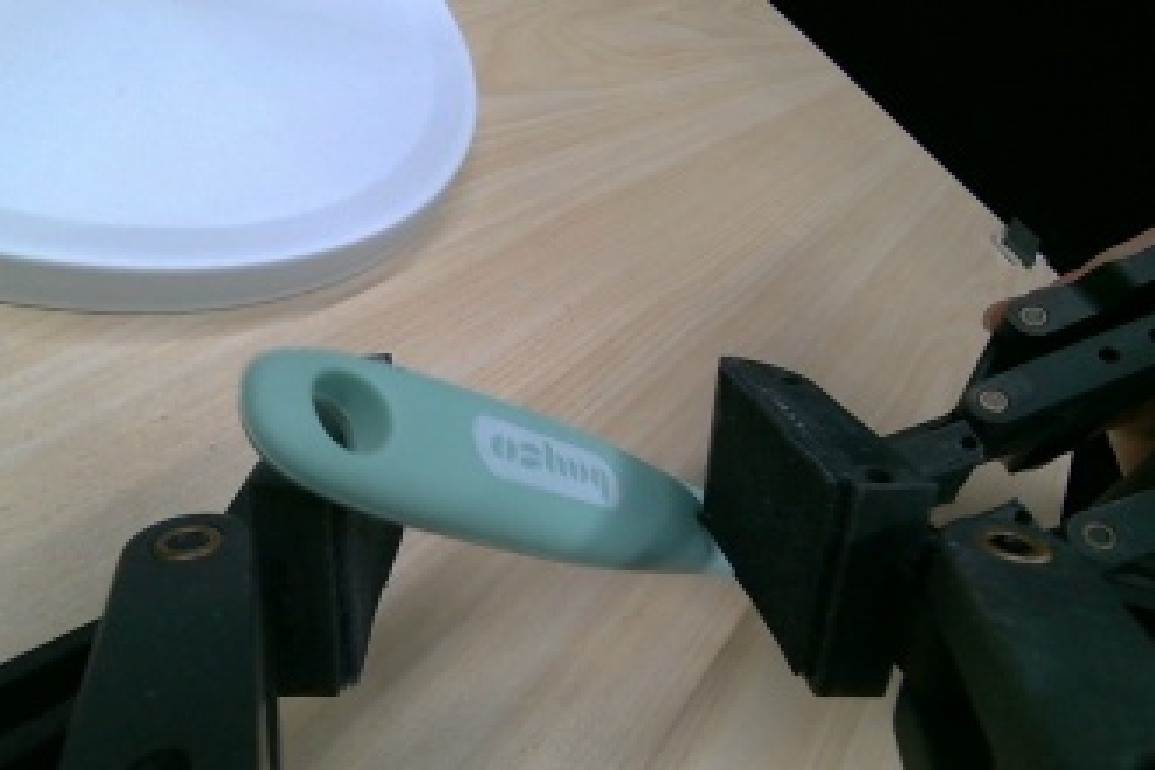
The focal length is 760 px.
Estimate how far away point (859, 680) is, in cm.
8.4
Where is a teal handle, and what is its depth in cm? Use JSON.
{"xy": [407, 446], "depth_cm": 7.9}
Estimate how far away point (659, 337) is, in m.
0.221
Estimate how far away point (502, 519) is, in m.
0.087
